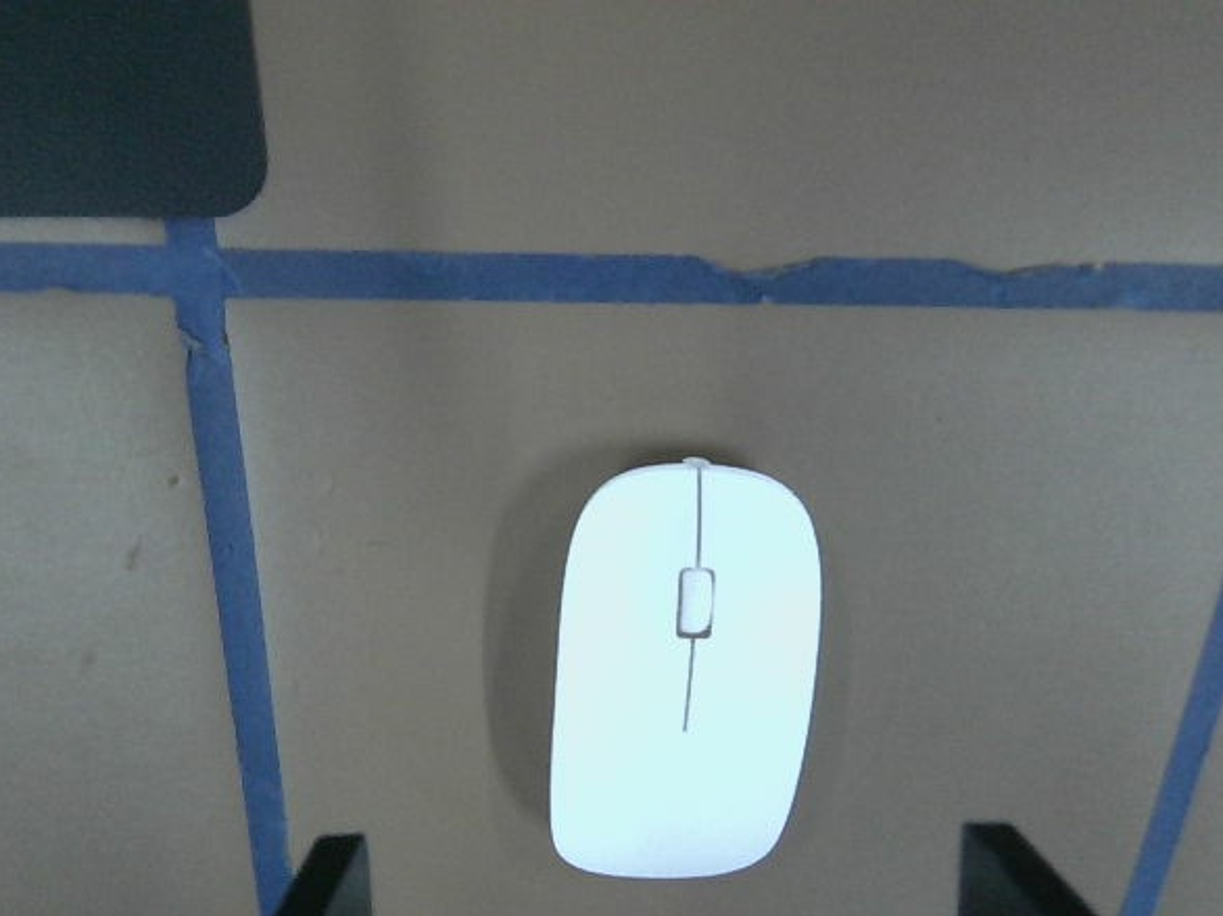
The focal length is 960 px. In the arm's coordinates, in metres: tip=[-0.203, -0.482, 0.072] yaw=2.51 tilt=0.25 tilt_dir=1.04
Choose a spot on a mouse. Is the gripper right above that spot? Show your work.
Mouse: at (691, 604)
Where the gripper would land: (635, 684)
Gap right in the picture ≈ 0.012 m
Gap up in the picture ≈ 0.019 m
Picture right, in the arm's axes = (cos(yaw), sin(yaw)) = (cos(2.51), sin(2.51)) = (-0.807, 0.590)
Picture up, in the arm's axes = (-sin(yaw), cos(yaw)) = (-0.590, -0.807)
Move = gap right × picture right + gap up × picture up = 0.012 × (-0.807, 0.590) + 0.019 × (-0.590, -0.807) = (-0.021, -0.008) m
Target = tip + move = (-0.203, -0.482) + (-0.021, -0.008) = (-0.224, -0.490) m
Distance to move = √((-0.021)² + (-0.008)²) = 0.022 m
Lined up (within 0.02 m)? 0.022 ≥ 0.02, so no
